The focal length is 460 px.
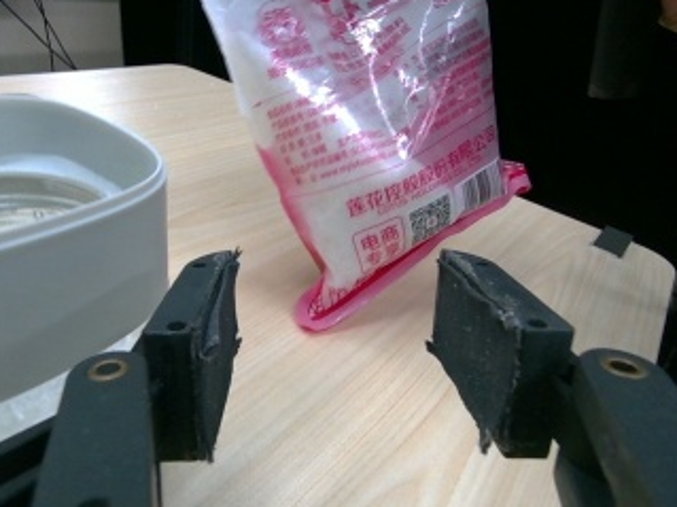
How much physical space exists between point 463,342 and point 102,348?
0.077 metres

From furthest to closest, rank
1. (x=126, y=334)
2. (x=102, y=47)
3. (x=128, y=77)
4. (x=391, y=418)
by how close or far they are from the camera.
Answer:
(x=102, y=47), (x=128, y=77), (x=391, y=418), (x=126, y=334)

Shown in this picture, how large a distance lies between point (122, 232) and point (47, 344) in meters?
0.027

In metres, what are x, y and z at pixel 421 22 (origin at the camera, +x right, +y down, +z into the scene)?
(0.035, -0.100, 0.202)

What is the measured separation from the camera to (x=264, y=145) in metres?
0.194

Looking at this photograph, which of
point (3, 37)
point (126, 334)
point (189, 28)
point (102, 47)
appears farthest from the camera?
point (102, 47)

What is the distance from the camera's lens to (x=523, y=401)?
0.076 m

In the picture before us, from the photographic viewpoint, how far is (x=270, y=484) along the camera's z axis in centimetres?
15.2

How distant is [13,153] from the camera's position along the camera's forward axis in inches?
4.82

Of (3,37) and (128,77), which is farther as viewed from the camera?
(3,37)

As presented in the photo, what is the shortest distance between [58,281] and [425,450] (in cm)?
14.4

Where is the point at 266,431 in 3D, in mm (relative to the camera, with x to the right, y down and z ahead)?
(-27, 66, 168)

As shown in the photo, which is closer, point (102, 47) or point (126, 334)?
point (126, 334)

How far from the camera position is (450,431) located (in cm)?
18.7

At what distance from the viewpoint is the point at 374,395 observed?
0.633ft

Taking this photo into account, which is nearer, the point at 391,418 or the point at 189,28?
the point at 391,418

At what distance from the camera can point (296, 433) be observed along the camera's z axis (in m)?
0.170

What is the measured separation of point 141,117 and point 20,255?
0.351m

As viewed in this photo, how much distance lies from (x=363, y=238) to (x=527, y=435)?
0.436ft

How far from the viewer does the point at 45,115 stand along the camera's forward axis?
0.394 feet

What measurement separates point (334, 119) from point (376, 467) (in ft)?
0.443

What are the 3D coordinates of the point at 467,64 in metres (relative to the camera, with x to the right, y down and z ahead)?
(0.057, -0.084, 0.209)

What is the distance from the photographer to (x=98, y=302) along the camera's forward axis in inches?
3.74
